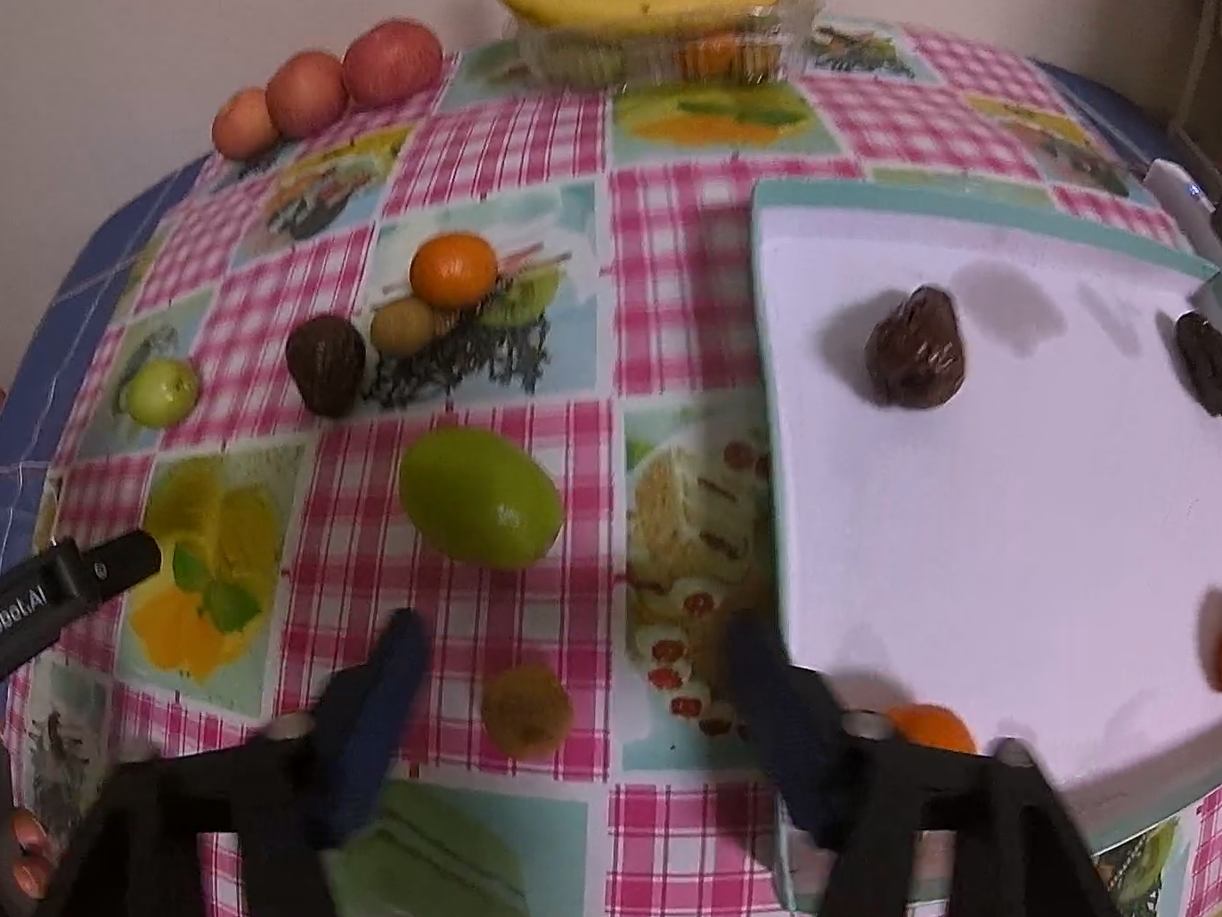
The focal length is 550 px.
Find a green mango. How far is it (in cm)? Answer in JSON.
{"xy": [481, 509], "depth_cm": 14.2}
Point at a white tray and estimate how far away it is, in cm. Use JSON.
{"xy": [1020, 489], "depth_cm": 13.2}
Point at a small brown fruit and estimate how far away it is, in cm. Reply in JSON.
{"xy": [403, 324], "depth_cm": 19.4}
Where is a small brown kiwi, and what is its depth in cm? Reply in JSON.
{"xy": [527, 709], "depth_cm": 12.8}
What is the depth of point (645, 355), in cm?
18.5
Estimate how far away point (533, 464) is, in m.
0.148
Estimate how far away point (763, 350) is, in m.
0.143
